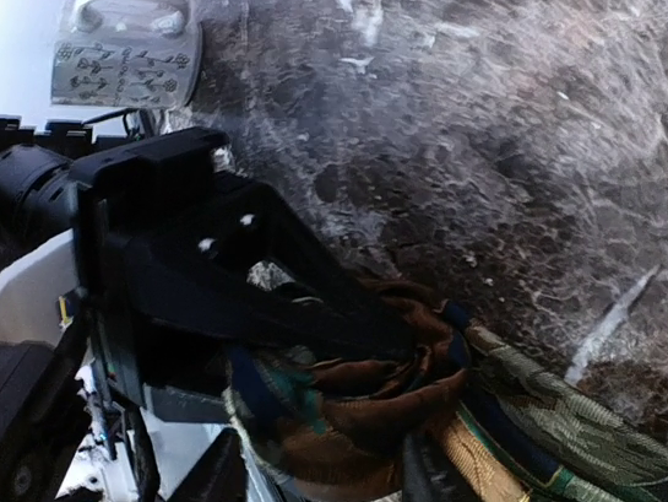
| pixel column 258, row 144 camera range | 22.3 cm |
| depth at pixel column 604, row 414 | 8.1 cm |
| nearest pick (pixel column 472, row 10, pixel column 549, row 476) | pixel column 549, row 476 |
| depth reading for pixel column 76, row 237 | 10.7 cm |
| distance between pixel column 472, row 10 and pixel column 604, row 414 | 11.6 cm |
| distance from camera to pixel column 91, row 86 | 26.4 cm |
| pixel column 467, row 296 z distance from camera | 11.8 cm |
